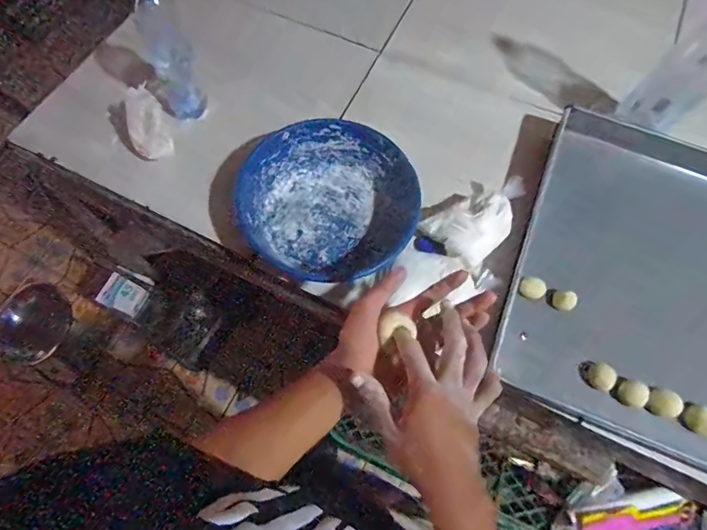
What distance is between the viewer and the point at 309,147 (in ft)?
2.154

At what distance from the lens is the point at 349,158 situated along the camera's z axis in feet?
2.227

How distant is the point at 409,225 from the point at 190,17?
443 millimetres

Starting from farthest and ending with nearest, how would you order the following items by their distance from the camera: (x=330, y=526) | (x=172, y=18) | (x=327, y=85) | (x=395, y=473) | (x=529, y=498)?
(x=327, y=85) → (x=529, y=498) → (x=172, y=18) → (x=395, y=473) → (x=330, y=526)

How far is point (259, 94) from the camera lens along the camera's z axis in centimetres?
74.7

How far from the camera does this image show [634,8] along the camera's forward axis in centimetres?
68.3

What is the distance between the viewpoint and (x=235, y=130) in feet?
2.518

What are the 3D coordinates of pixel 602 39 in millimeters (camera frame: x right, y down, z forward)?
(398, -366, 717)

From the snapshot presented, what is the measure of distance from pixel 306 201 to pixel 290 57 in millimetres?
284

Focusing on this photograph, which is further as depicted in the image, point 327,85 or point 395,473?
point 327,85

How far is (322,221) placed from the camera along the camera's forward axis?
65.2cm

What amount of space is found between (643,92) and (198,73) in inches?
27.33

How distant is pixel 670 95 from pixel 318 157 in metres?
0.518

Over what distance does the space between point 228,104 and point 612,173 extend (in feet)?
2.103

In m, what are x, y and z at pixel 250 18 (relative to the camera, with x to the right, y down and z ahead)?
(-0.168, -0.398, 0.653)

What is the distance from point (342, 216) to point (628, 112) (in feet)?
1.585

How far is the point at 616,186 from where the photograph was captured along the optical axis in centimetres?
68.4

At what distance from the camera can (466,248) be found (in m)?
0.619

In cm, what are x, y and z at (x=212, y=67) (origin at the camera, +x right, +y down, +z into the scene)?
(-23.6, -32.7, 66.3)

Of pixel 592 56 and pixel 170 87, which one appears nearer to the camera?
pixel 170 87

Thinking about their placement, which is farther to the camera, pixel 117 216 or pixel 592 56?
pixel 592 56

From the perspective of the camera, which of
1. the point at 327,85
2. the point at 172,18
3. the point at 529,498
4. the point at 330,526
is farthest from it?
the point at 327,85

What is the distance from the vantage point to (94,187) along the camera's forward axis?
0.539m
